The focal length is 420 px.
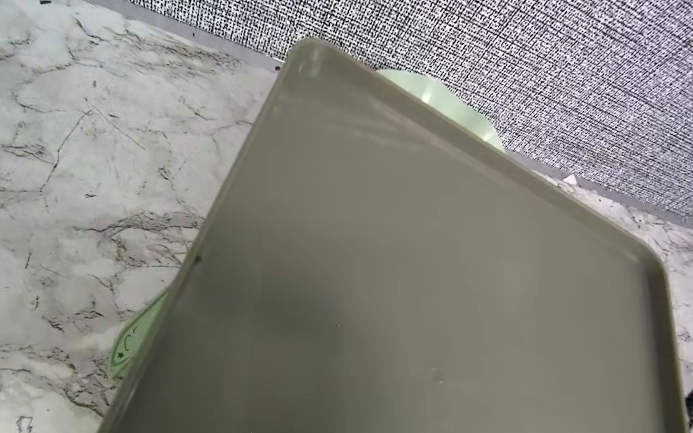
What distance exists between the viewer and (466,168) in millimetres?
186

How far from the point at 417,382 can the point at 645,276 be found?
139 mm

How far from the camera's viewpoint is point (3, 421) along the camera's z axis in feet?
0.748

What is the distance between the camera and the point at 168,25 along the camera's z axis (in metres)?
0.416

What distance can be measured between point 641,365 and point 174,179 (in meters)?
0.324

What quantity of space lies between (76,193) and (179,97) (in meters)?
0.123

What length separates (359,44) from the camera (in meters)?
0.472

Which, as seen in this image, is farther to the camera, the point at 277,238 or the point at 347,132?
the point at 347,132

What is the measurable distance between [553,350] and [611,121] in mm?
500

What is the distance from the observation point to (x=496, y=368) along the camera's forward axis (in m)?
0.151

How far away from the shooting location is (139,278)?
0.975 feet

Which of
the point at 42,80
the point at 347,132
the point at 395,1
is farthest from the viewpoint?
the point at 395,1

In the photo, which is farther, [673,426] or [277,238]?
[673,426]

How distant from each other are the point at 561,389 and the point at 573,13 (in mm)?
417

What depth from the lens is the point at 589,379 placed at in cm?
16.7

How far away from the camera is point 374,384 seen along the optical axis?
12.8 cm

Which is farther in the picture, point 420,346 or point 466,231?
point 466,231

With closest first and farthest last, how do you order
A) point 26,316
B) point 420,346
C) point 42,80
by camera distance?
point 420,346
point 26,316
point 42,80

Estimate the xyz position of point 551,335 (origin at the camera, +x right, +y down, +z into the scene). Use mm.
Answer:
(81, 45, 169)

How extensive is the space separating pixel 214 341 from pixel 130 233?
234 millimetres

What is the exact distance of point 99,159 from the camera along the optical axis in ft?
1.055

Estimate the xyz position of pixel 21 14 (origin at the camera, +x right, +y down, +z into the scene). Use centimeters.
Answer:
(-26.8, -15.4, 34.4)

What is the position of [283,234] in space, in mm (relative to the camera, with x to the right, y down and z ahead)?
(-21, 6, 137)
